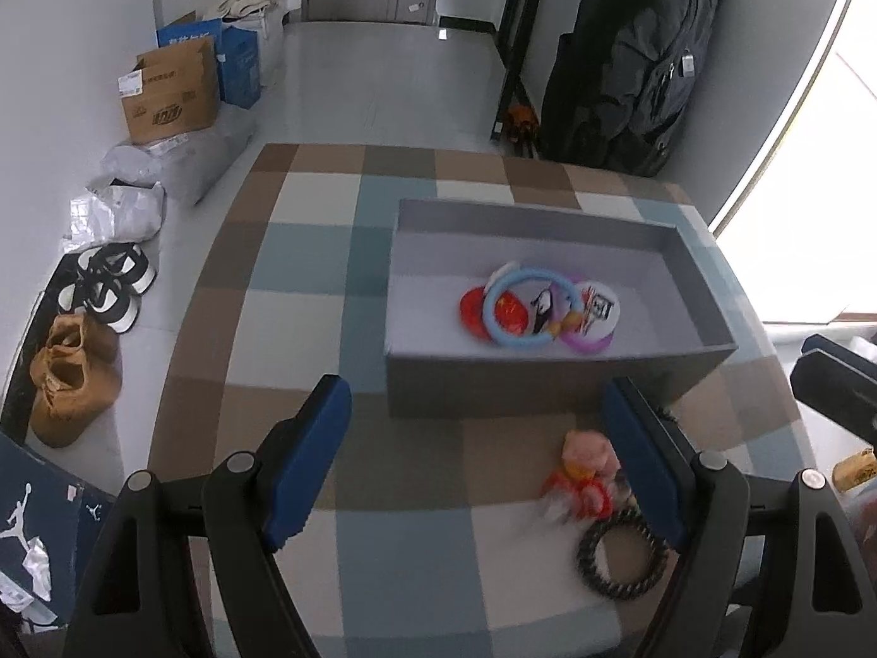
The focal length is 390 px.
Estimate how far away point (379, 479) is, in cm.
16.4
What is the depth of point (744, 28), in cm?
34.2
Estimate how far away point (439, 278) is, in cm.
24.7
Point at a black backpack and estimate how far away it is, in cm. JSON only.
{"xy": [627, 67], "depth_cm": 43.8}
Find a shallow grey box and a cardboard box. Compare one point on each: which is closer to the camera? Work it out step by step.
Shallow grey box: at (672, 336), depth ≈ 23.1 cm
Cardboard box: at (171, 90), depth ≈ 67.0 cm
Depths: 23.1 < 67.0
Closer to the camera: shallow grey box
